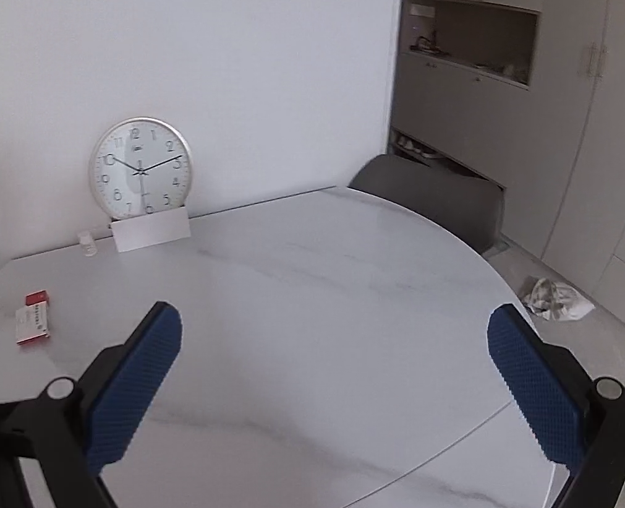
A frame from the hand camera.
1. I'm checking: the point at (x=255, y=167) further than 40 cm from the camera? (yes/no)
Yes.
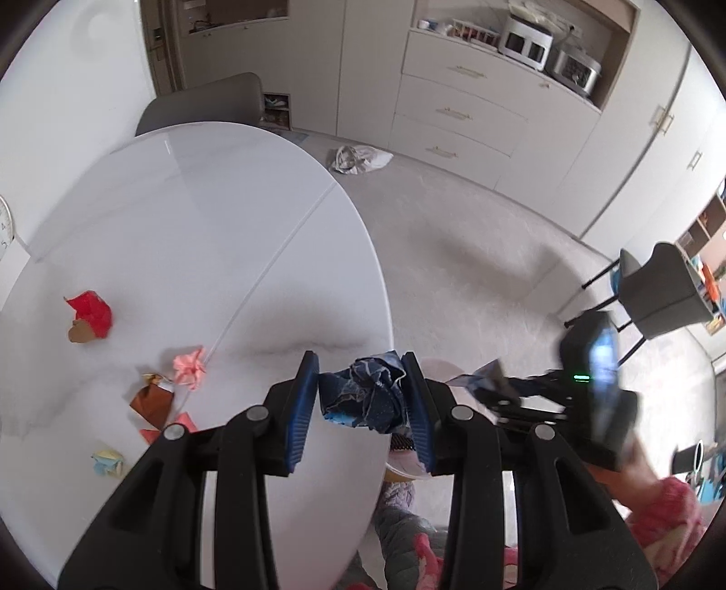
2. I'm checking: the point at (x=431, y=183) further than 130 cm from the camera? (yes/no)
Yes.
